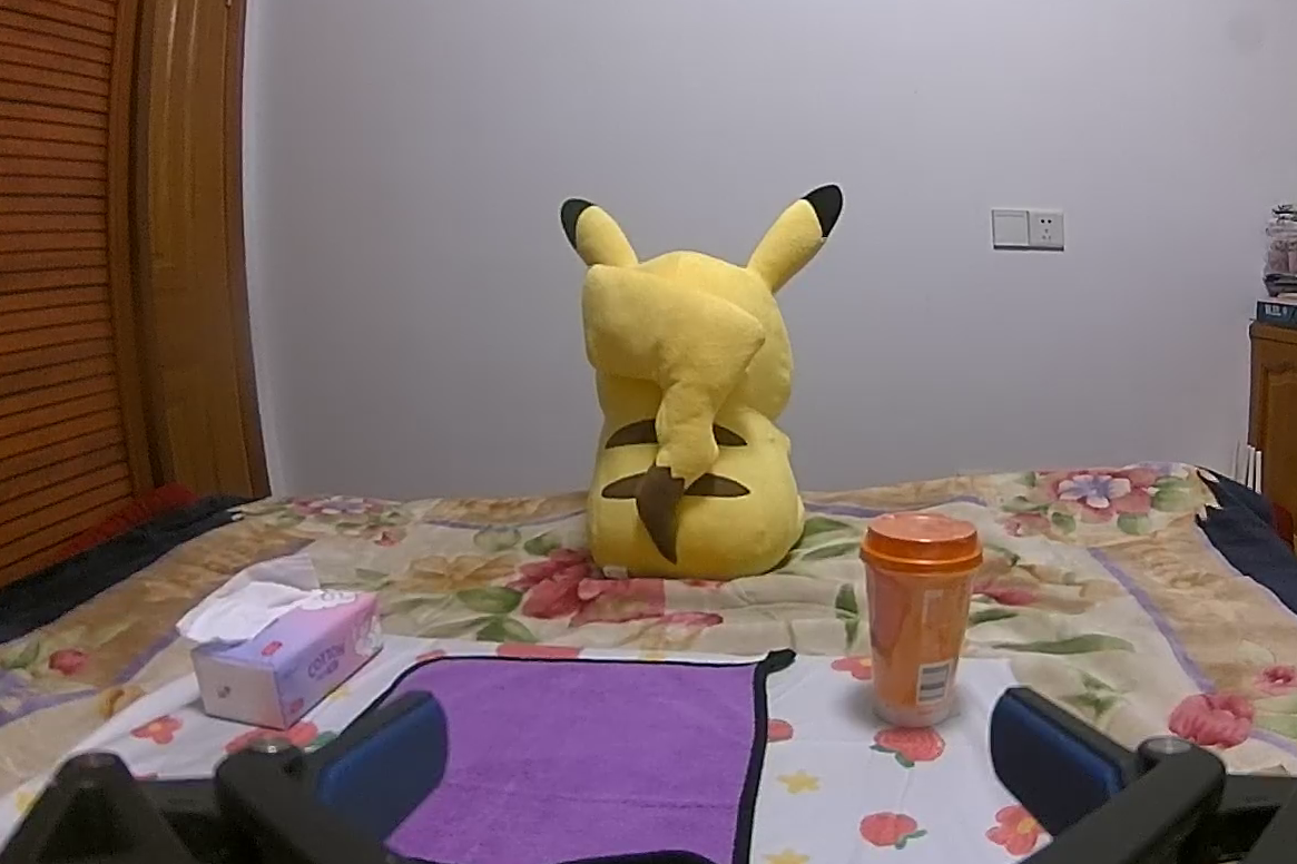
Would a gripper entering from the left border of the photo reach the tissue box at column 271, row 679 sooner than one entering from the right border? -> Yes
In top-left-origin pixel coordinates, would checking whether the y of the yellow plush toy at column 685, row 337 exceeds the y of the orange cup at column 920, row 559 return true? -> No
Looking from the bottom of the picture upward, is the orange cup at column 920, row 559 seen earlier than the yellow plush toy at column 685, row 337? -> Yes
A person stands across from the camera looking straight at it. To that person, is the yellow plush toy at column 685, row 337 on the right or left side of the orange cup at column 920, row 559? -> Right
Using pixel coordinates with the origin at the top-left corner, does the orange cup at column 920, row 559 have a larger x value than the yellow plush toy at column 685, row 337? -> Yes
